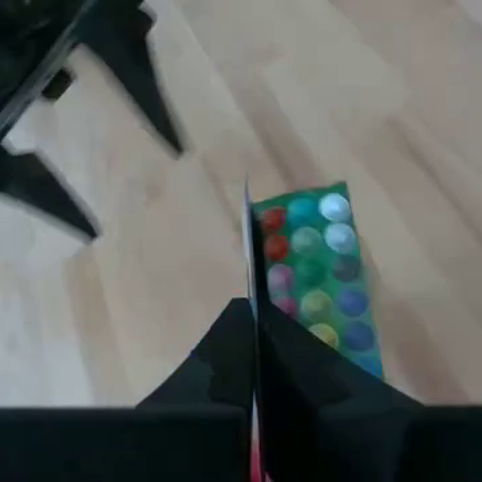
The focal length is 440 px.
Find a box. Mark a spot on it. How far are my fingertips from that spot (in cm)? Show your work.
Where the fingertips would meet: pixel (254, 321), depth ~ 11.0 cm
Box: pixel (317, 273), depth ~ 10.8 cm
Ahead = object depth - fingertip depth = 10.8 - 11.0 = -0.2 cm
Right of the fingertips ~ 1.6 cm
Down from the fingertips ~ -1.2 cm
Straight-line distance = sqrt(ahead**2 + right**2 + down**2) = sqrt((-0.2)**2 + 1.6**2 + (-1.2)**2) = 2.0 cm
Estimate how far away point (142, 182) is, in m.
0.37
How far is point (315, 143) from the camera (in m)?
0.28
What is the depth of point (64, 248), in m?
0.42
